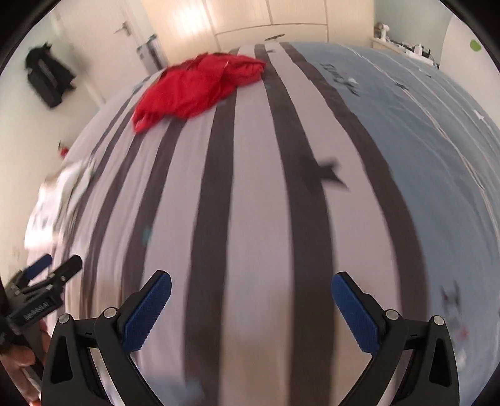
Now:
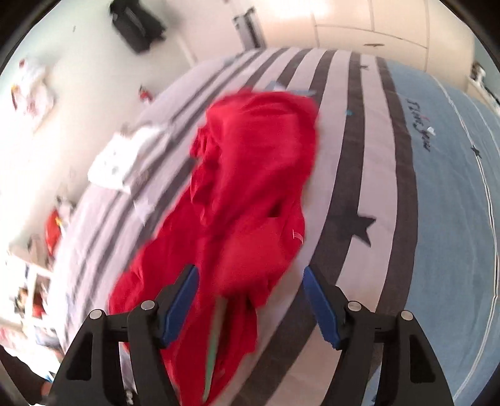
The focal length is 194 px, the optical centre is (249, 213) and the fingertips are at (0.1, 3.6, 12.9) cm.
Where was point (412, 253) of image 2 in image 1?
[389, 178]
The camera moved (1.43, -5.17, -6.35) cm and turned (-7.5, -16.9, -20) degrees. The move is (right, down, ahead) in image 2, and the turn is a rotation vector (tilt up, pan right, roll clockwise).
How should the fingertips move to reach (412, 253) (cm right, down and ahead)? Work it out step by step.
In image 1: (389, 178)
Lens distortion: too large to triangulate
Depth by eye ≈ 20.3 cm
Right of the camera ≈ 23.9 cm
Down from the camera ≈ 5.9 cm
Offset = (right, down, depth) - fingertips = (23.9, 5.9, 20.3) - (0.1, 3.6, 12.9) = (23.8, 2.3, 7.4) cm
Between the fingers? no
